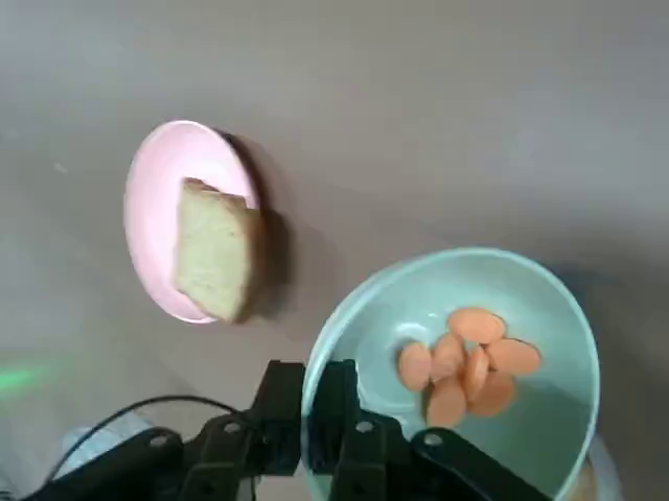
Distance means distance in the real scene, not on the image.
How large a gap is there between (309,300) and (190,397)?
0.745 ft

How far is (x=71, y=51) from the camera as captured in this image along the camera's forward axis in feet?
1.75

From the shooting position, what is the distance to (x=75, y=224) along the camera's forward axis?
58.3 cm

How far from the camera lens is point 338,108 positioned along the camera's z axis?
31.8cm

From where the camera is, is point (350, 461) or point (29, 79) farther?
point (29, 79)

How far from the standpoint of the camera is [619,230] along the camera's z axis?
0.23 m

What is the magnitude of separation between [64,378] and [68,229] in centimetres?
26.0

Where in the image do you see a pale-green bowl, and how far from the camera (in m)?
(470, 354), 0.184 m

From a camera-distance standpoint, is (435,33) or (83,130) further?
(83,130)

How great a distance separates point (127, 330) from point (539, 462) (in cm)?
52.2

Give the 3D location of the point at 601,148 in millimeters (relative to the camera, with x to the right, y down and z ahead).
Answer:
(149, -60, 226)

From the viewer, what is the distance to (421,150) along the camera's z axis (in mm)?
284

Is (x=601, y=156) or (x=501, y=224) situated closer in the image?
(x=601, y=156)

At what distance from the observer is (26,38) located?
600 mm

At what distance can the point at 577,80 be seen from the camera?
229 millimetres

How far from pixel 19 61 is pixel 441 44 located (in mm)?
683

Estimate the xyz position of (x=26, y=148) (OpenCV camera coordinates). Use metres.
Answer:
(-0.501, -0.172, 0.646)

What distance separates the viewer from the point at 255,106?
0.36 meters
